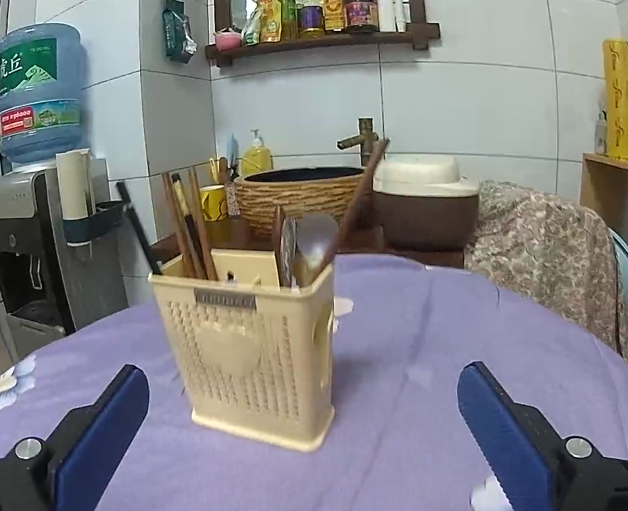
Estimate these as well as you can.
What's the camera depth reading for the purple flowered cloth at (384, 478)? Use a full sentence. From the lens, the purple flowered cloth at (384, 478) is about 269 millimetres away.
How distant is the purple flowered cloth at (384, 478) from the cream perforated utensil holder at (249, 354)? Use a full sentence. As the crow flies, the cream perforated utensil holder at (249, 354) to the purple flowered cloth at (384, 478) is 148 millimetres.
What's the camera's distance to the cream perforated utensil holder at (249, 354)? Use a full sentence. The camera is separated from the cream perforated utensil holder at (249, 354) by 285 millimetres.
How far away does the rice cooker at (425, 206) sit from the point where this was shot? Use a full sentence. The estimated depth of the rice cooker at (425, 206) from the camera is 744 millimetres.
